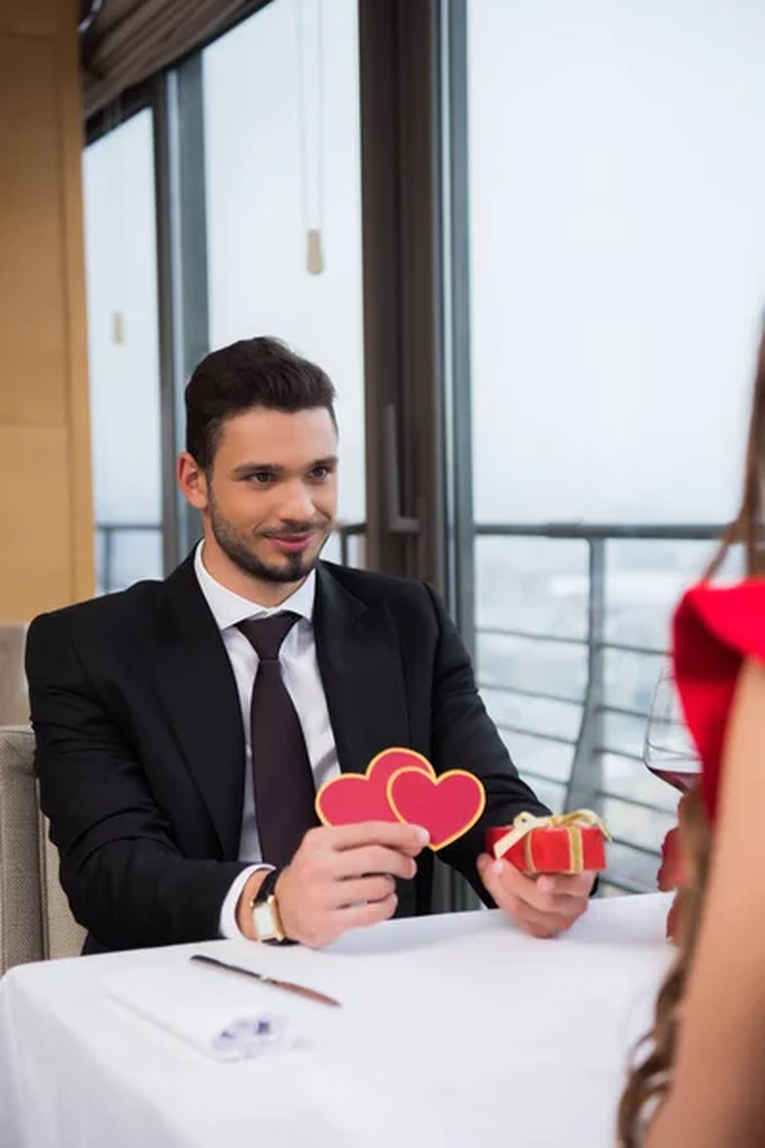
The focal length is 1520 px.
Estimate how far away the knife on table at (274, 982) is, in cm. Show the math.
Endpoints: (192, 955), (340, 1004)
Physical size ≈ 12.4 cm
Apparent size = √((340 - 192)² + (1004 - 955)²) = 156 px
Depth = focal length · physical size / apparent size = 1520 · 12.4 / 156 = 120.8 cm
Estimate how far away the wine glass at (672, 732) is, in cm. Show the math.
Endpoints: (658, 676), (695, 787)
Physical size ≈ 9.9 cm
Apparent size = √((695 - 658)² + (787 - 676)²) = 117 px
Depth = focal length · physical size / apparent size = 1520 · 9.9 / 117 = 128.6 cm
